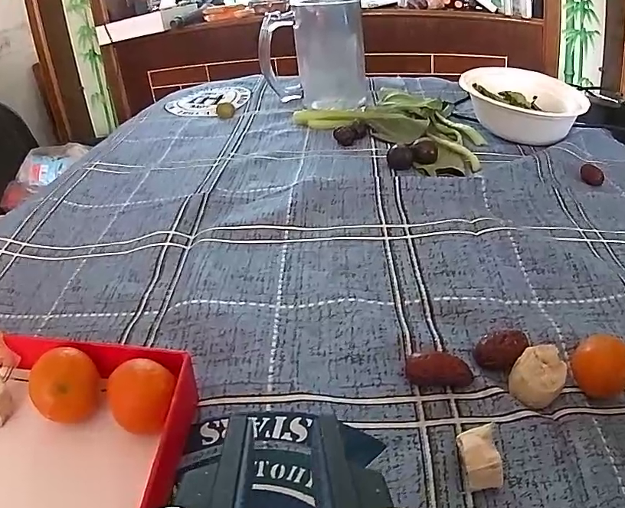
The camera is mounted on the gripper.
camera to point <455, 280> distance pls
Use a full sentence.
Answer:
The photo places point <455, 280> at a depth of 27.6 cm.
camera to point <40, 490> distance pls
Use a full sentence.
Answer:
The photo places point <40, 490> at a depth of 15.9 cm.
camera to point <149, 47> distance pls
Use a full sentence.
Answer:
The photo places point <149, 47> at a depth of 116.6 cm.
camera to point <441, 487> distance pls
Use a full sentence.
Answer:
The photo places point <441, 487> at a depth of 16.4 cm.
camera to point <210, 419> distance pls
Use a full sentence.
Answer:
The photo places point <210, 419> at a depth of 20.1 cm.
camera to point <207, 322> distance pls
Use a full sentence.
Answer:
The photo places point <207, 322> at a depth of 25.4 cm.
